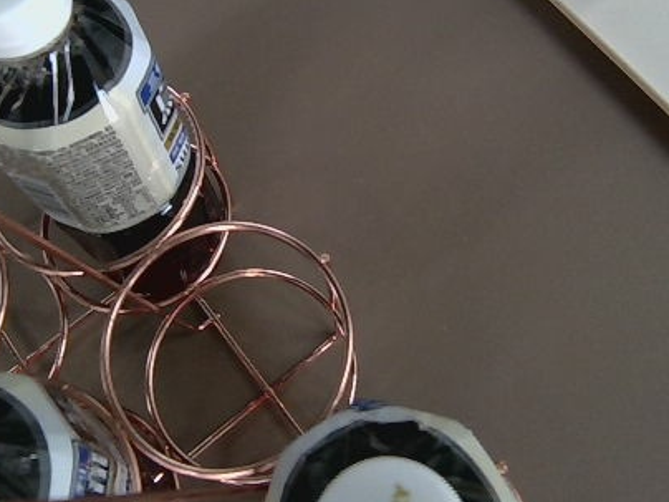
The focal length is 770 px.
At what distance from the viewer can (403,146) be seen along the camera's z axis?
39.6cm

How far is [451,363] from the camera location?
364mm

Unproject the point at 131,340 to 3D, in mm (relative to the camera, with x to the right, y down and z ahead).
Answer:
(-101, 44, 380)

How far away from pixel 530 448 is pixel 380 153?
158 mm

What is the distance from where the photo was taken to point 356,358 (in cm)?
36.8

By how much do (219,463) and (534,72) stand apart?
25.2 cm

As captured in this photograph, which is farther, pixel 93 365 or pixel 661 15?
pixel 661 15

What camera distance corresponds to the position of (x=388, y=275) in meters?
0.378

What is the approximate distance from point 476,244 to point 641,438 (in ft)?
0.365

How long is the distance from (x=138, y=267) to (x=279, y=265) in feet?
0.395

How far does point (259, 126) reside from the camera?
0.407 metres

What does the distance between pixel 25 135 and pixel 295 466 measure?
0.121 metres

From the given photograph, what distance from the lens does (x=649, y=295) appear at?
0.365m

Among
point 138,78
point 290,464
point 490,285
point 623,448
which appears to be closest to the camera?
point 290,464

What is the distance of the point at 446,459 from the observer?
0.177 metres

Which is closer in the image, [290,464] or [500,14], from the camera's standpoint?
[290,464]

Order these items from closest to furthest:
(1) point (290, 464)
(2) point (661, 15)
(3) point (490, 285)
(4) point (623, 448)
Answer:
(1) point (290, 464)
(4) point (623, 448)
(3) point (490, 285)
(2) point (661, 15)

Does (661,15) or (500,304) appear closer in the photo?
(500,304)

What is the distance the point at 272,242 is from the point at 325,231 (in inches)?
1.08

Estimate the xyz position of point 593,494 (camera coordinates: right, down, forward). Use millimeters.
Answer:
(111, 104, 344)

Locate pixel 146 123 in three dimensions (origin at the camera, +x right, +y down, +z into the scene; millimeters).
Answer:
(-59, -40, 235)

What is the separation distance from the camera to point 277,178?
39.7 cm

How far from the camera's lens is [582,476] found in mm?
346
